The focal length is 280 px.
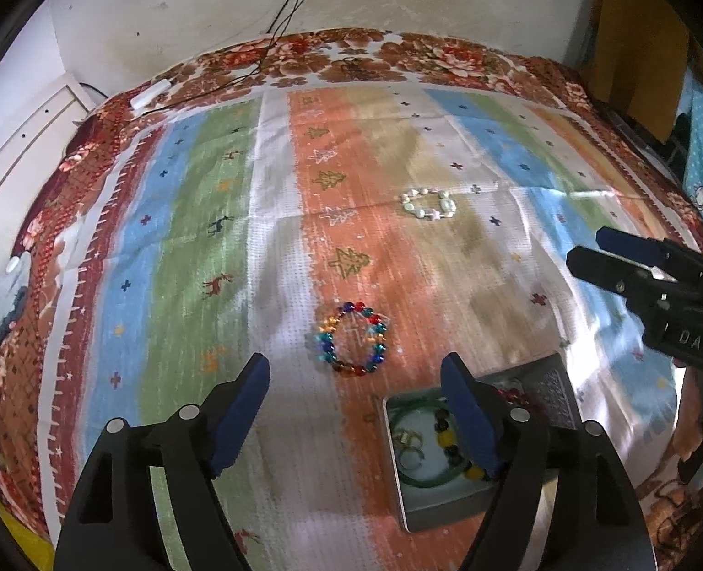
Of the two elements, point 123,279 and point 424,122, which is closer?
point 123,279

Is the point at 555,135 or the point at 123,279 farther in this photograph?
the point at 555,135

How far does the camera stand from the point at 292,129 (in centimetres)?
42.0

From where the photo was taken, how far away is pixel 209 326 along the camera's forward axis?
0.241m

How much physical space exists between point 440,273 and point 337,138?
280 mm

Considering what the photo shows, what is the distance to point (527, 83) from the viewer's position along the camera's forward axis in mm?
650

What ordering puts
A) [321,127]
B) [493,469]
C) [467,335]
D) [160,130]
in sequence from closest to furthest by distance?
[493,469] → [467,335] → [321,127] → [160,130]

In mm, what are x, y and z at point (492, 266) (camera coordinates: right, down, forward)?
(156, -21, 283)

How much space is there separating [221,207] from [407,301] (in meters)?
0.255

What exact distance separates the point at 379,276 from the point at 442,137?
309 mm

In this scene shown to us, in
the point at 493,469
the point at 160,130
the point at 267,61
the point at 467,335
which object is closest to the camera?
the point at 493,469

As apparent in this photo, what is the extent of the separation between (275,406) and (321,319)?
0.087 m

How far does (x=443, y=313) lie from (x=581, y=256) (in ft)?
0.503

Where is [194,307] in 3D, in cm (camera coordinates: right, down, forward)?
(-15.8, 2.2, 25.1)

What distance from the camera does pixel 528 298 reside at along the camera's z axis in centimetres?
26.0

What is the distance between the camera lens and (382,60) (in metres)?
0.618

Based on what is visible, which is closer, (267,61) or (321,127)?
(321,127)

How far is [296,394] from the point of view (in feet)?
0.695

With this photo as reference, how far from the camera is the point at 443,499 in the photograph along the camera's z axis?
16.6 cm

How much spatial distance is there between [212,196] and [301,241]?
159 millimetres

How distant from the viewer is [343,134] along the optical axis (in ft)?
1.348

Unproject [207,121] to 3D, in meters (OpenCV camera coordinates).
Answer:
(-0.301, -0.340, 0.457)

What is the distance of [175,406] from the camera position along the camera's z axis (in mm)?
197
